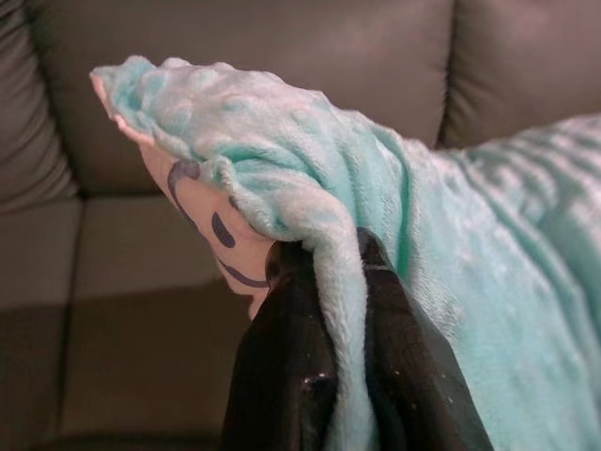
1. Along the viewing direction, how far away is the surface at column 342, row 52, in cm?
Approximately 47.9cm.
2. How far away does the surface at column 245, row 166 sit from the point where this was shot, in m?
About 0.102m from the camera.
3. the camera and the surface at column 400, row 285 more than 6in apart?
Nope
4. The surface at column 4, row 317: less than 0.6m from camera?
Yep
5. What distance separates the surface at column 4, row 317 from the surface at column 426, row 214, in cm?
43.3cm or so.
